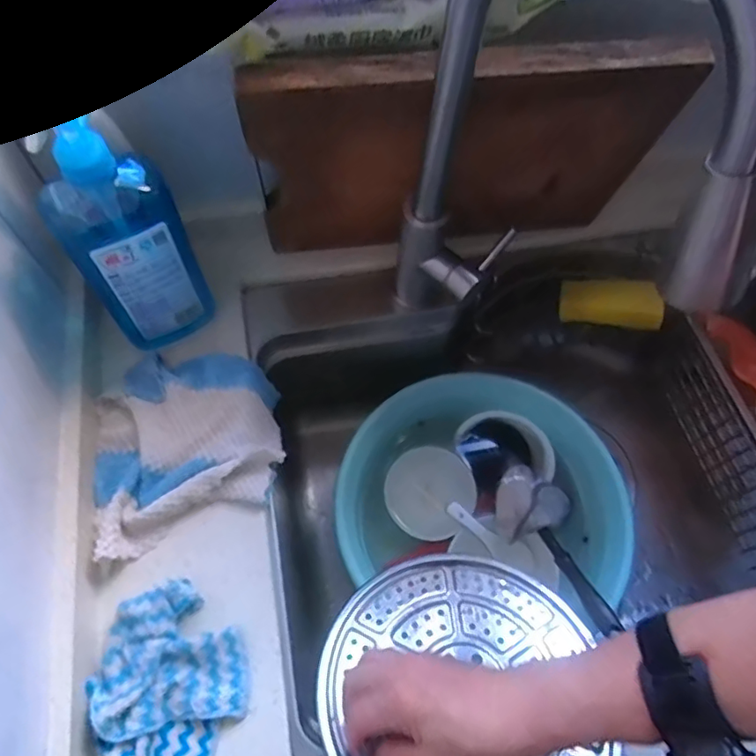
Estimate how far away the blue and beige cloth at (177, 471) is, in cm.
52.5
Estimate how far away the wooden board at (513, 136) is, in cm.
54.1
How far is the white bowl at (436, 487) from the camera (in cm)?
69.2
